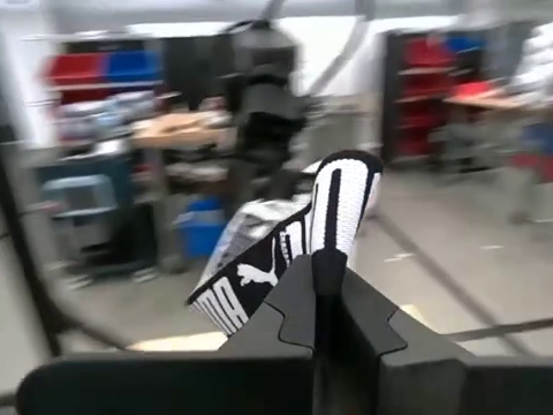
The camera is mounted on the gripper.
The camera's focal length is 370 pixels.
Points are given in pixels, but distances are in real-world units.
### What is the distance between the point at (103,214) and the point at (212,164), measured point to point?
Around 2.44 m.

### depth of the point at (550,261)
Around 2.56 m.

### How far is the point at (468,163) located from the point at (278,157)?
Around 4.38 m.

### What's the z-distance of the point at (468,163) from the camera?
Around 4.15 m.

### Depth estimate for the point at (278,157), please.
Around 0.36 m.

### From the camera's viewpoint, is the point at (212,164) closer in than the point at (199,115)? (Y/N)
Y.

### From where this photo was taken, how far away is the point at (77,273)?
Around 2.62 m.

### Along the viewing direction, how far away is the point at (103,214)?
Around 2.54 m.

